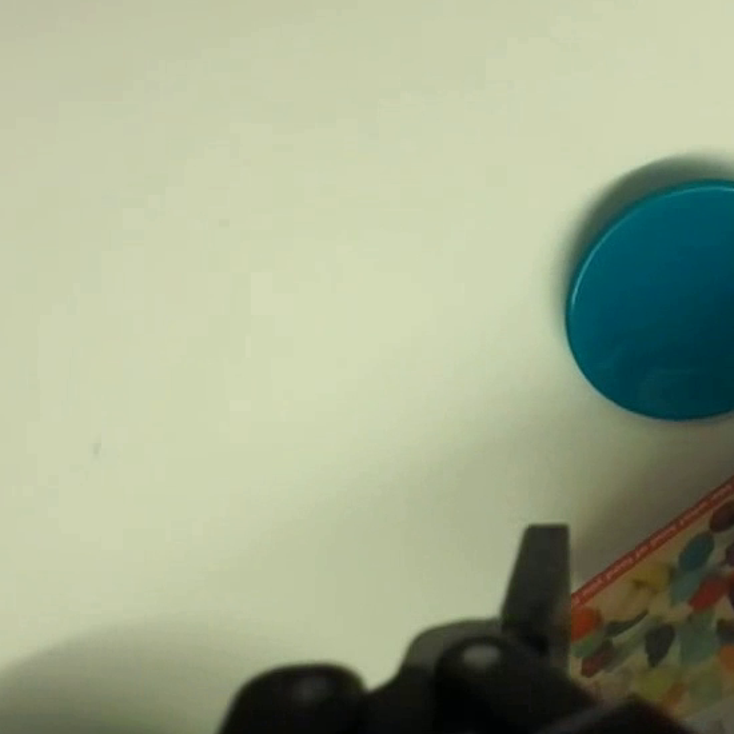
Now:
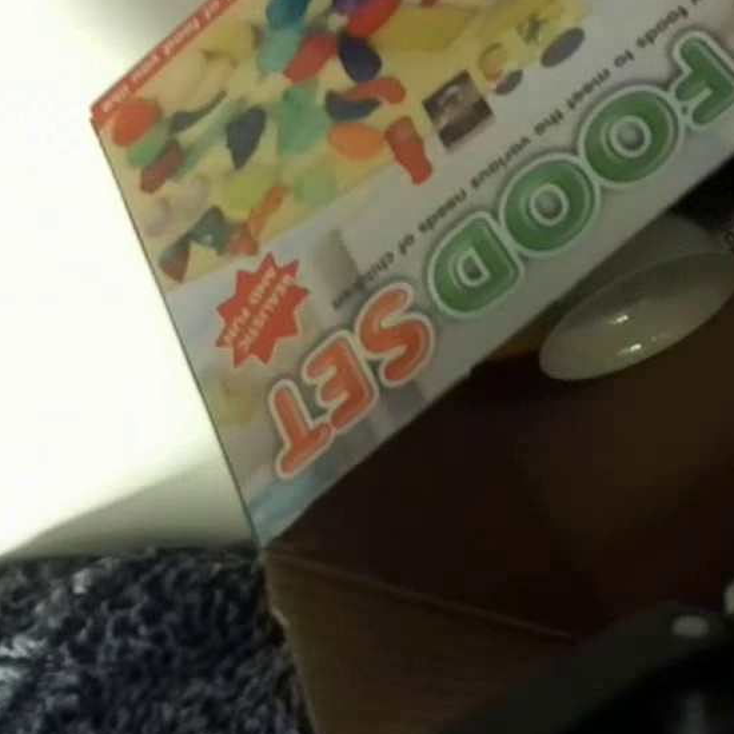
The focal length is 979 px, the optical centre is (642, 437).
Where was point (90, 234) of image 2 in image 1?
hidden
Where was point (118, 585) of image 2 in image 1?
out of view
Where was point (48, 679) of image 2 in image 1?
out of view
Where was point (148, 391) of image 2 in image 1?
out of view
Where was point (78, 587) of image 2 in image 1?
out of view
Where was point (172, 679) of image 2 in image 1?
out of view
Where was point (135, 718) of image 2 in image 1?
out of view
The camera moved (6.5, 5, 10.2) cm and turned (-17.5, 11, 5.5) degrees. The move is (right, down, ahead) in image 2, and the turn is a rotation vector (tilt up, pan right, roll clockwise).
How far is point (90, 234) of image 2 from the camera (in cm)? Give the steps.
Match in image 1: hidden, so can't triangulate
Estimated depth ≈ 35.7 cm
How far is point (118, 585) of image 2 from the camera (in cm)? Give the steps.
Match in image 1: out of view, so can't triangulate
Estimated depth ≈ 45.3 cm
